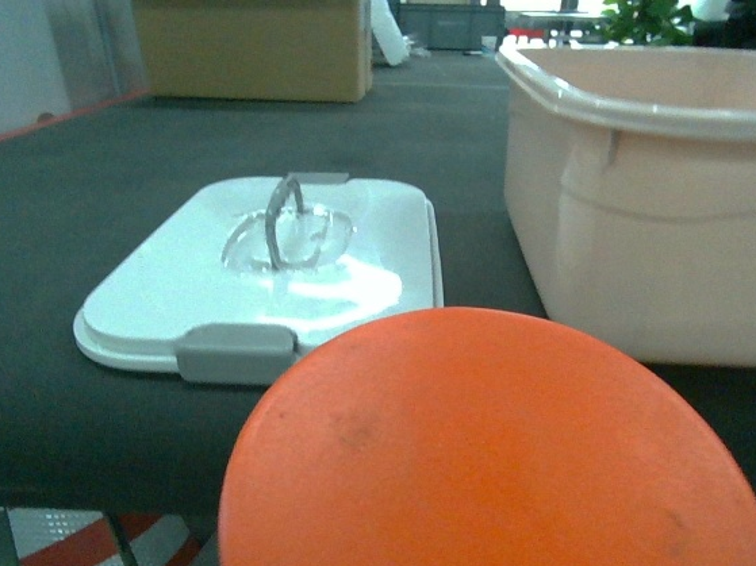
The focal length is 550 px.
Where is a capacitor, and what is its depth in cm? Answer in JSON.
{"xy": [495, 485], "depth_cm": 6.5}
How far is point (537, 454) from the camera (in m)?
0.068
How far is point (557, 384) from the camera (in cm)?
7.6
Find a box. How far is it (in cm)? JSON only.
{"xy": [657, 204], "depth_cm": 24.6}
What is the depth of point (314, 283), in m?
0.391
